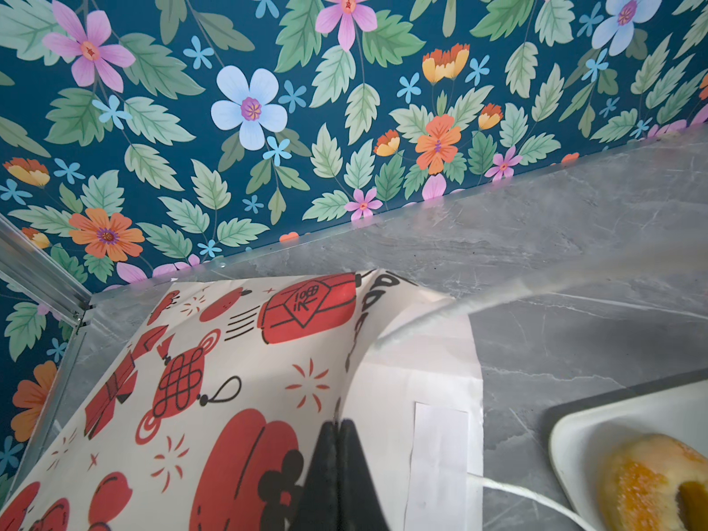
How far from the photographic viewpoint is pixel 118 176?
35.8cm

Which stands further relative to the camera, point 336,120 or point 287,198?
point 287,198

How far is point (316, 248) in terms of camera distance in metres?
0.442

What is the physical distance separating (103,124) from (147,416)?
321mm

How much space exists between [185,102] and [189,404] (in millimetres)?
317

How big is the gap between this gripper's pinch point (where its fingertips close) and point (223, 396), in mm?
79

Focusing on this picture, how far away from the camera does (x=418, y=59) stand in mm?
371

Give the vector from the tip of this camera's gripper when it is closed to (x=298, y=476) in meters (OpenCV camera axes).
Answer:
(-0.015, 0.020, 0.014)

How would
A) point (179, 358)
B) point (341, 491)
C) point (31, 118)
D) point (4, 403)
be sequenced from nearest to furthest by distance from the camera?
point (341, 491) < point (179, 358) < point (31, 118) < point (4, 403)

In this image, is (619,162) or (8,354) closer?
(8,354)

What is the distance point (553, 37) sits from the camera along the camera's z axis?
1.313 feet

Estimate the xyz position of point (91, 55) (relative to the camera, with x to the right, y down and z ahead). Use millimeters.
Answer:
(-257, -194, 282)

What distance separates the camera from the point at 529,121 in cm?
46.9

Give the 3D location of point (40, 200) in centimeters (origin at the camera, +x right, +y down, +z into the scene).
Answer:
(-38.9, -7.6, 35.0)

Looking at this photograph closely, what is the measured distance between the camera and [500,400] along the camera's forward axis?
0.945ft

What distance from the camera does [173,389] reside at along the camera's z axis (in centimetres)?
16.5

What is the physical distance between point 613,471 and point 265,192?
1.463 feet

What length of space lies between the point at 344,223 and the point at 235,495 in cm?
40.4

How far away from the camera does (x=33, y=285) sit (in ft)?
1.299

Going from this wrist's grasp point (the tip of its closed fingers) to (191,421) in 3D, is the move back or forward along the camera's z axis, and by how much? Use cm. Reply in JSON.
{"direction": "forward", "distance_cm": 5.0}

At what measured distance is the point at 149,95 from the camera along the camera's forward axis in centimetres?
31.6

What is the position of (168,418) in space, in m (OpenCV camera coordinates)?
(-0.099, 0.076, 0.152)

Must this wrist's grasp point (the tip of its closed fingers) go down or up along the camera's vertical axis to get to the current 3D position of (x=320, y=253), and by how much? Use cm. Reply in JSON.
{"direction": "up", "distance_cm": 6.9}

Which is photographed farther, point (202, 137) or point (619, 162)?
point (619, 162)

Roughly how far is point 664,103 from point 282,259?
67.0cm

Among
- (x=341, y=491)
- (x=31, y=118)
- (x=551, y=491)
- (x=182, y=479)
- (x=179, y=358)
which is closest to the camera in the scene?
(x=341, y=491)

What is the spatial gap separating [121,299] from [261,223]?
228 mm
